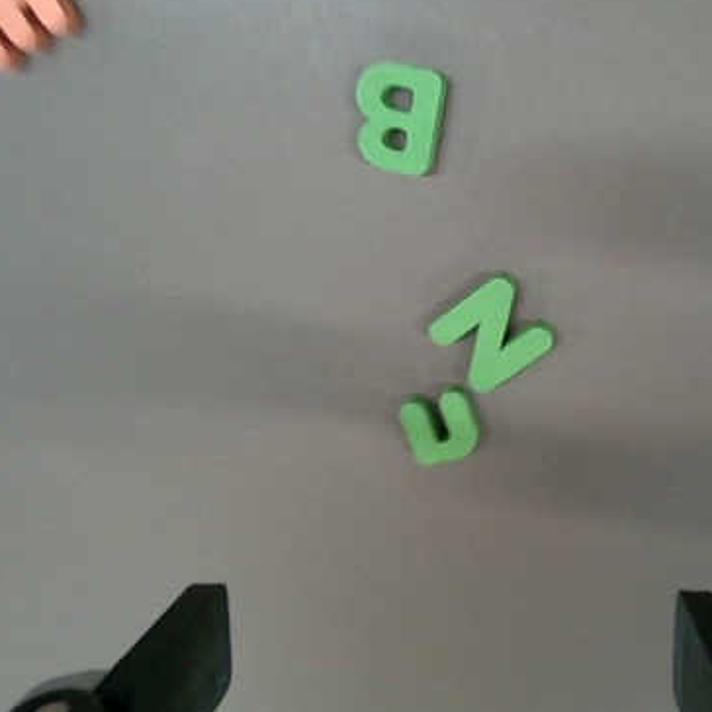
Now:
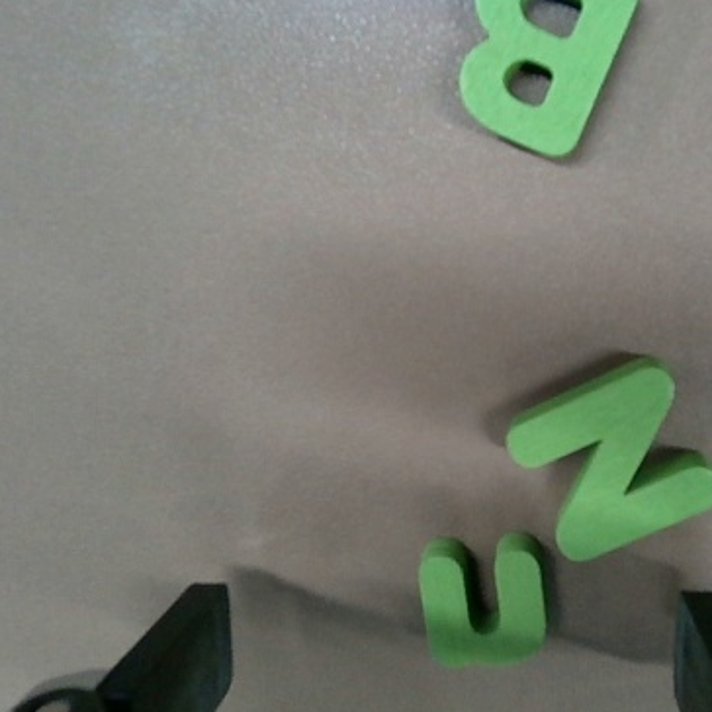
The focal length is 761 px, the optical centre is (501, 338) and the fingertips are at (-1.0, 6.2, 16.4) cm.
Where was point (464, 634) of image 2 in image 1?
[434, 445]
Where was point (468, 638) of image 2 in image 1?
[437, 446]
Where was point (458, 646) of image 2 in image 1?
[432, 451]
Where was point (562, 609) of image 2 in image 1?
[487, 421]
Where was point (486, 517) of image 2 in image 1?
[433, 378]
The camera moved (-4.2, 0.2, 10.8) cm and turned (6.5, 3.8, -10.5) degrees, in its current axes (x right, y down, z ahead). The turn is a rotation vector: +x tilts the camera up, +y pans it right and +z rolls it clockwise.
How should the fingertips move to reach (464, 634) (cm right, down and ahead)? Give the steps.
In image 1: (434, 445)
Lens distortion: small
With the camera's turn undone = (434, 445) rotated by (-6.5, -3.8, 10.5) degrees = (354, 516)
Parallax in y = 516 - 634 = -118 px
Pixels from centre = 516 - 338 = 178 px
Depth = (focal length · move down - pixels from centre · move ahead) / parallax = (761 · 0.2 - 178 · 10.8) / (-118) = (152.2 - 1922.4) / (-118) = -1770.2 / (-118) = 15.0 cm
Right of the camera = (x - centre x) · depth / focal length = (464 - 501) · 15.0 / 761 = -0.7 cm
Down from the camera = (y - centre y) · depth / focal length = (634 - 338) · 15.0 / 761 = 5.8 cm
Offset = (right, down, depth) - fingertips = (-0.7, 5.8, 15.0) - (-1.0, 6.2, 16.4) = (0.3, -0.4, -1.4) cm
Between the fingers? yes
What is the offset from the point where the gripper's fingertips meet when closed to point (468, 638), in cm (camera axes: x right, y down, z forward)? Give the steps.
In image 1: (437, 446)
Lens distortion: small
With the camera's turn undone = (437, 446) rotated by (-6.5, -3.8, 10.5) degrees = (357, 518)
Parallax in y = 518 - 638 = -120 px
Pixels from centre = 518 - 338 = 180 px
Depth = (focal length · move down - pixels from centre · move ahead) / parallax = (761 · 0.2 - 180 · 10.8) / (-120) = (152.2 - 1944) / (-120) = -1791.8 / (-120) = 14.9 cm
Right of the camera = (x - centre x) · depth / focal length = (468 - 501) · 14.9 / 761 = -0.6 cm
Down from the camera = (y - centre y) · depth / focal length = (638 - 338) · 14.9 / 761 = 5.9 cm
Offset = (right, down, depth) - fingertips = (-0.6, 5.9, 14.9) - (-1.0, 6.2, 16.4) = (0.4, -0.3, -1.5) cm
Between the fingers? yes
